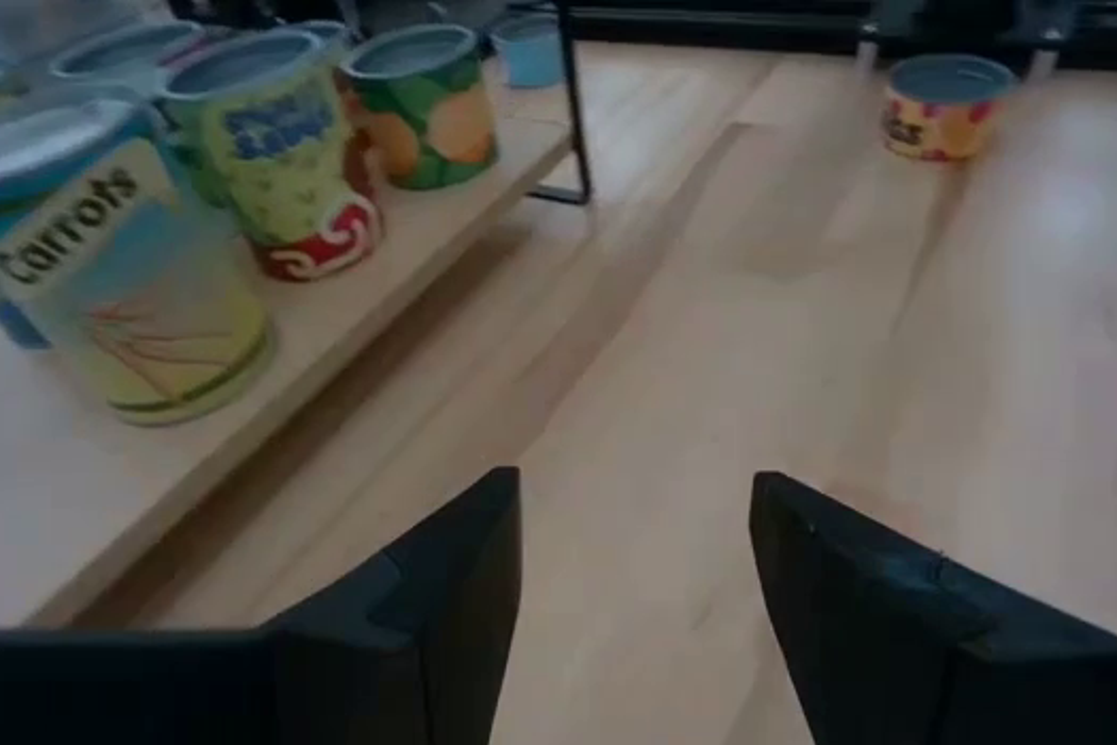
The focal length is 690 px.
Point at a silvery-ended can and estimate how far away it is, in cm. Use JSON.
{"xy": [56, 181], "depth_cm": 19.1}
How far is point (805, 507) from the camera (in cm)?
9.1
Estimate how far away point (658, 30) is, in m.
0.571
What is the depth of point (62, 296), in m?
0.209
